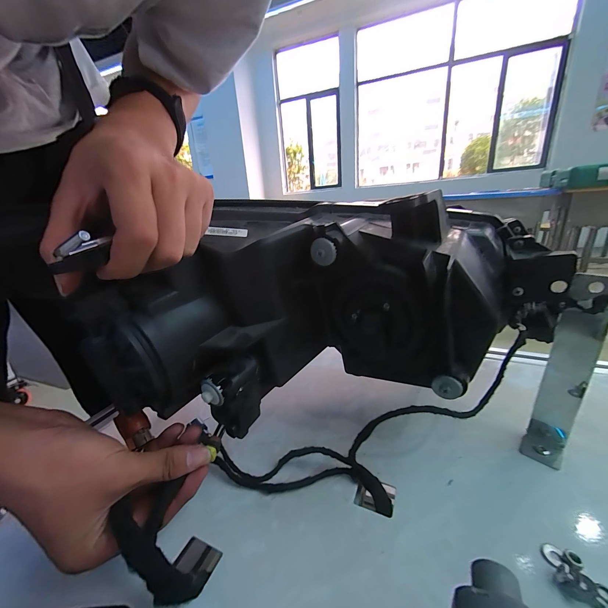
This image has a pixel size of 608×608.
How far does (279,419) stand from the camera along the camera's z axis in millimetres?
333

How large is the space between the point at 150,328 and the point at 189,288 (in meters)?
0.041

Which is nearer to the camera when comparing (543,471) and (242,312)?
(242,312)

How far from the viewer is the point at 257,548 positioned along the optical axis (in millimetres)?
211

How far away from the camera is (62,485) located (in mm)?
156

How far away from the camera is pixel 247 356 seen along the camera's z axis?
224mm

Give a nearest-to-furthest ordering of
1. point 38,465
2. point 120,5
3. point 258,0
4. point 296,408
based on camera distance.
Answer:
point 38,465 < point 120,5 < point 258,0 < point 296,408

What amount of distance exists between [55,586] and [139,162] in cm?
29.7

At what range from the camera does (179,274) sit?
20.7 centimetres

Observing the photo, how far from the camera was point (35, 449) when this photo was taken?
16.0 centimetres

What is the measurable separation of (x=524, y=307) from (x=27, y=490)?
432 millimetres

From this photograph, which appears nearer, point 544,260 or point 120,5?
point 120,5

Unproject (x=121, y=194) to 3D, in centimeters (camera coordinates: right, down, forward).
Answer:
(-9.6, -5.7, 14.4)

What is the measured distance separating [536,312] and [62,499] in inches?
17.56

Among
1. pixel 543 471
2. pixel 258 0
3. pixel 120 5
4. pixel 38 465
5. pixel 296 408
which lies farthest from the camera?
pixel 296 408

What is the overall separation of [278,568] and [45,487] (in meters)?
0.160

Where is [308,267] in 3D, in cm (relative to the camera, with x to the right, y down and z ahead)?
(0.4, -3.3, 25.0)

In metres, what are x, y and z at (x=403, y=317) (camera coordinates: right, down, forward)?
(0.084, 0.011, 0.232)

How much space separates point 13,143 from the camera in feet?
0.892

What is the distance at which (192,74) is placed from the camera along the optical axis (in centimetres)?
24.6

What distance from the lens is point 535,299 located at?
27.5cm

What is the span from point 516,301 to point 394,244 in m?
0.162

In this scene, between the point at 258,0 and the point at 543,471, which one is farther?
the point at 543,471
